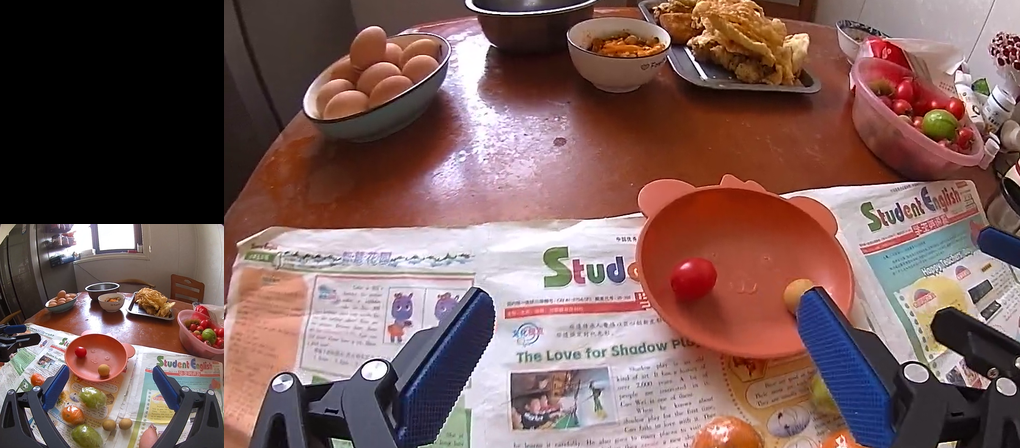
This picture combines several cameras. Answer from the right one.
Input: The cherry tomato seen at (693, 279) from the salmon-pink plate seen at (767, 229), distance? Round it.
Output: They're about 9 cm apart.
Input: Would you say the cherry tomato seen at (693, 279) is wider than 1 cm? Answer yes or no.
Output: Yes.
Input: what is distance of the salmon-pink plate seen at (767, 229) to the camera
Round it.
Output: Maybe 28 cm.
